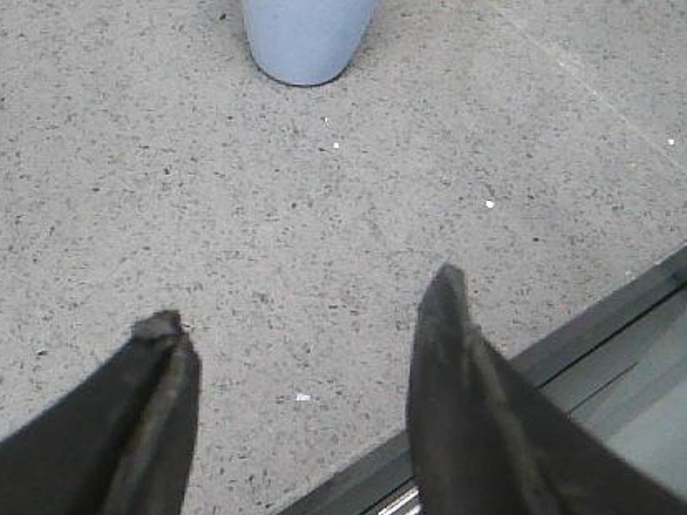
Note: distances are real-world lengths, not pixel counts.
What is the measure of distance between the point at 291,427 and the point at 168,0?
0.259 m

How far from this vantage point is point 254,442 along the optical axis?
12.30 inches

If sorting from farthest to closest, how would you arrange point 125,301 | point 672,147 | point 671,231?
point 672,147, point 671,231, point 125,301

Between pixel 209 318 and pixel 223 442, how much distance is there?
0.053 metres

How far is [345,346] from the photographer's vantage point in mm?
341

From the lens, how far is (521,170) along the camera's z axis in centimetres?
41.3

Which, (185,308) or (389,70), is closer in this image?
(185,308)

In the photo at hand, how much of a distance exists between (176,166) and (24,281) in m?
0.087

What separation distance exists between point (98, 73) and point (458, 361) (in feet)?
1.144

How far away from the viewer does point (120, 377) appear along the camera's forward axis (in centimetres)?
9.6

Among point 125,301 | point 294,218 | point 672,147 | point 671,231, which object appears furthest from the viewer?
point 672,147

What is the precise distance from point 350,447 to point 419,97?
200 mm

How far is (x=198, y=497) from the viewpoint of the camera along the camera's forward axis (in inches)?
11.71

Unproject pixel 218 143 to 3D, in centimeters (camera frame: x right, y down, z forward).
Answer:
(-6.1, -5.6, 39.4)

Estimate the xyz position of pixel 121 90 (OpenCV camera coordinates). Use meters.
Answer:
(-0.112, -0.084, 0.405)

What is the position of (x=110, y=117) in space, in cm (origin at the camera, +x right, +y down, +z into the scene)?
(-11.5, -6.9, 39.3)

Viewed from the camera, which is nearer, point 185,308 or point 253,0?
point 185,308

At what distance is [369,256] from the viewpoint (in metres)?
0.369

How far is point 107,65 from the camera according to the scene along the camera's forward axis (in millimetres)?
413

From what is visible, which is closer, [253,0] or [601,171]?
[253,0]

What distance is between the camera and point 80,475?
76 millimetres

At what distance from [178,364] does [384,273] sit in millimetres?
262

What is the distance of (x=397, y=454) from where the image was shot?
1.141 ft
